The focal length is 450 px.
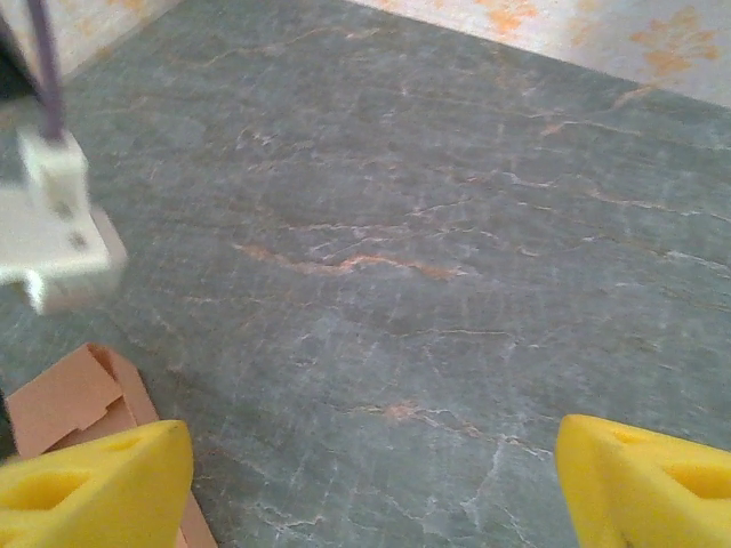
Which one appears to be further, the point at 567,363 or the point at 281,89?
the point at 281,89

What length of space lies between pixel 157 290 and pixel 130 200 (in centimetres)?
11.0

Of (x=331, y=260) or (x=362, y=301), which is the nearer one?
(x=362, y=301)

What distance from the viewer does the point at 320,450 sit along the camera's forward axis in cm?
26.6

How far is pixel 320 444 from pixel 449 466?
0.077m

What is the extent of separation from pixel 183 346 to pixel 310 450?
0.122 metres

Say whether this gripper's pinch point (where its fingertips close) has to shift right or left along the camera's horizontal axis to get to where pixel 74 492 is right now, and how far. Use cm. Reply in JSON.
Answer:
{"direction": "left", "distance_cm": 4.3}

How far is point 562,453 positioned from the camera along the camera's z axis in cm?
9.1

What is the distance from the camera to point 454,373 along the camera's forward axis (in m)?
0.277

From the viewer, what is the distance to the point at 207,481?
0.877 feet

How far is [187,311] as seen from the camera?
0.332 metres

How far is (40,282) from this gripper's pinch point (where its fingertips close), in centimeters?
16.0

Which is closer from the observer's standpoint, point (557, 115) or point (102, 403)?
point (102, 403)

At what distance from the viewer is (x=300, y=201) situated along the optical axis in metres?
0.369

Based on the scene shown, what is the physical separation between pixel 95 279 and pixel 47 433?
0.501ft

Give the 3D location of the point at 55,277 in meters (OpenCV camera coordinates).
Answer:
(-0.127, 0.003, 0.179)

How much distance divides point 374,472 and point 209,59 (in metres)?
0.467

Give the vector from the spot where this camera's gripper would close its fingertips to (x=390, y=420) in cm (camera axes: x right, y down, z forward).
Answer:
(1.2, 5.5, 17.5)

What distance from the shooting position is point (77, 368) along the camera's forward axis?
10.77 inches

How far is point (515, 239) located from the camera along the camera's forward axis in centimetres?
31.9

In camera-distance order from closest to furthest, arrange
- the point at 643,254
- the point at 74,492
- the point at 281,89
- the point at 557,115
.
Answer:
1. the point at 74,492
2. the point at 643,254
3. the point at 557,115
4. the point at 281,89

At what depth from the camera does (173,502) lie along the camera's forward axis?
0.086 meters

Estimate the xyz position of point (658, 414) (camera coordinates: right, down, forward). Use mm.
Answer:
(161, 81, 247)

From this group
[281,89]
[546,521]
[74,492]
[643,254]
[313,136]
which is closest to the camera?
[74,492]

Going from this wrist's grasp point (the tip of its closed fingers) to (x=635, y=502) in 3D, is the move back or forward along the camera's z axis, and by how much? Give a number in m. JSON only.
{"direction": "back", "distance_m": 0.026}

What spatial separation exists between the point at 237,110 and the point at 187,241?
158 mm

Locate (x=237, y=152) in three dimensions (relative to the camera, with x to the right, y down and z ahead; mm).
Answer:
(-123, -109, 412)
